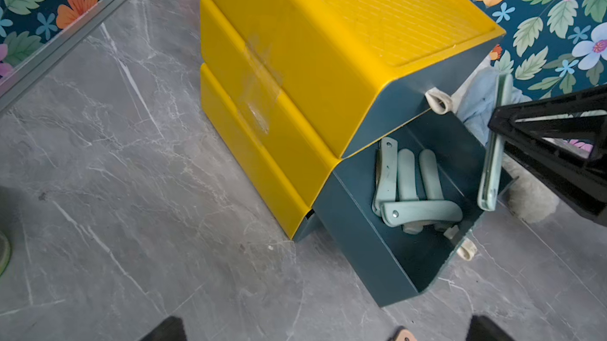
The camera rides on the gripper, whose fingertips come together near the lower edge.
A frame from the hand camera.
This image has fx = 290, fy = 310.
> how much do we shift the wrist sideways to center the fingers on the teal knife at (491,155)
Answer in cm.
12 cm right.
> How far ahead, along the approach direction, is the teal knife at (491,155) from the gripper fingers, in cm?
14 cm.
